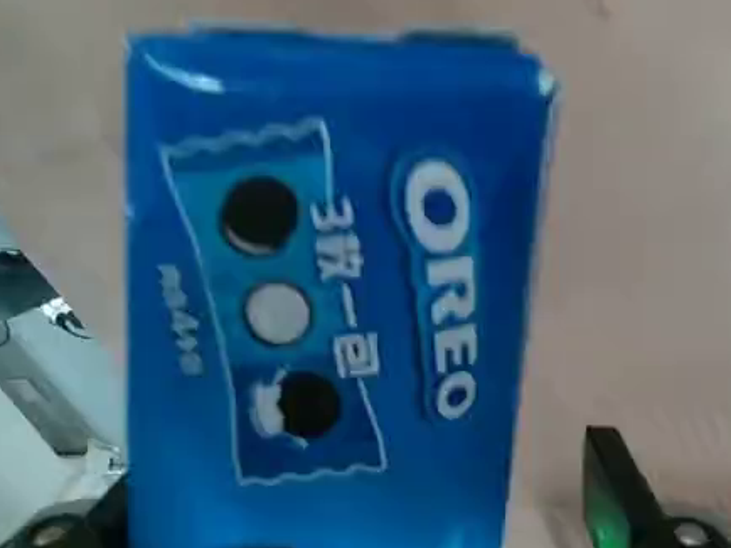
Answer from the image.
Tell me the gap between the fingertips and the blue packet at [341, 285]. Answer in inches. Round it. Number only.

3

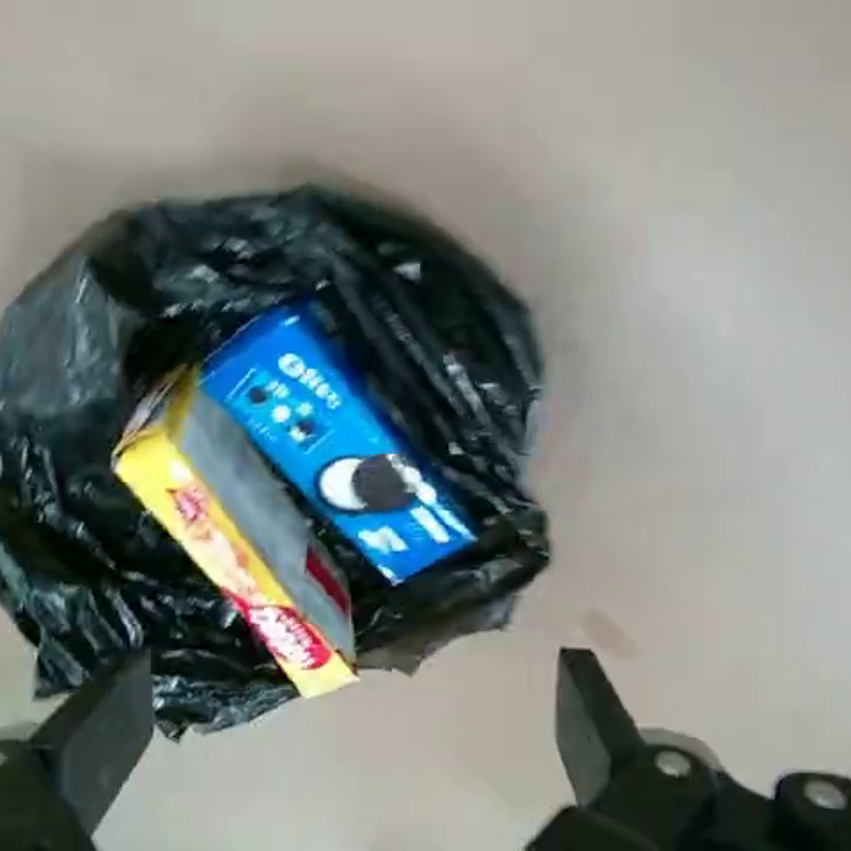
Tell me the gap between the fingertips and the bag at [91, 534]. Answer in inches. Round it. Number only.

14

